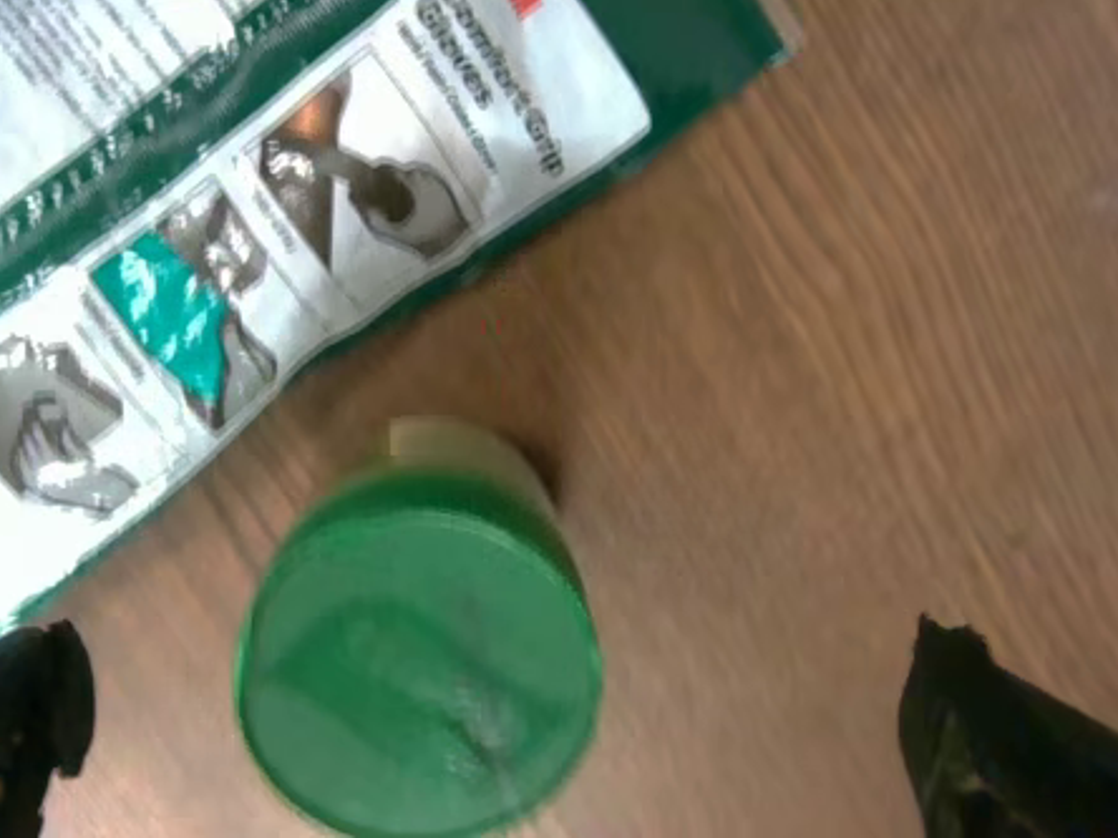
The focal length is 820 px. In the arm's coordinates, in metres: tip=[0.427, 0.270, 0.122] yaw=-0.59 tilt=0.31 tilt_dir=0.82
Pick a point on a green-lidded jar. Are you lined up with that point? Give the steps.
Green-lidded jar: at (416, 670)
Spot straight below the gripper: (460, 557)
Offset right in the image ≈ -0.007 m
Offset up in the image ≈ -0.020 m
Image right, in the arm's axes = (cos(yaw), sin(yaw)) = (cos(-0.59), sin(-0.59)) = (0.831, -0.556)
Image up, in the arm's axes = (-sin(yaw), cos(yaw)) = (0.556, 0.831)
Move = offset right × image right + offset up × image up = -0.007 × (0.831, -0.556) + (-0.020) × (0.556, 0.831) = (-0.017, -0.013) m
New position = tip + move = (0.427, 0.270) + (-0.017, -0.013) = (0.410, 0.257) m
Length of the move = √((-0.017)² + (-0.013)²) = 0.021 m
Lined up (within 0.02 m)? 0.021 ≥ 0.02, so no
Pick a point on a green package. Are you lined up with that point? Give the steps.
Green package: at (175, 144)
Spot straight below the gripper: (460, 557)
Offset right in the image ≈ -0.066 m
Offset up in the image ≈ 0.077 m
Image right, in the arm's axes = (cos(yaw), sin(yaw)) = (cos(-0.59), sin(-0.59)) = (0.831, -0.556)
Image up, in the arm's axes = (-sin(yaw), cos(yaw)) = (0.556, 0.831)
Move = offset right × image right + offset up × image up = -0.066 × (0.831, -0.556) + 0.077 × (0.556, 0.831) = (-0.012, 0.101) m
New position = tip + move = (0.427, 0.270) + (-0.012, 0.101) = (0.415, 0.371) m
Length of the move = √((-0.012)² + 0.101²) = 0.102 m
Lined up (within 0.02 m)? 0.102 ≥ 0.02, so no
